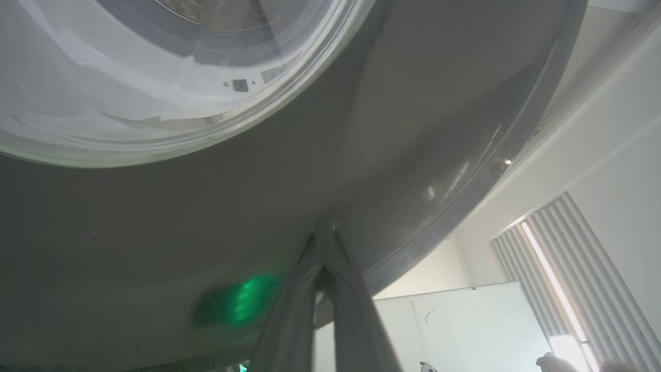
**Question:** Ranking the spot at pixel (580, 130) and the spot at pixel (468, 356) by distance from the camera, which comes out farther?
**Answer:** The spot at pixel (580, 130)

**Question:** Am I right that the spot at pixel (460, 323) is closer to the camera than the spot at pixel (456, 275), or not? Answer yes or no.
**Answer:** Yes

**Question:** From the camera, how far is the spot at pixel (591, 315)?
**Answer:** About 4.5 feet

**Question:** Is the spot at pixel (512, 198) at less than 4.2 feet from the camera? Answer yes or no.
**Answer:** No

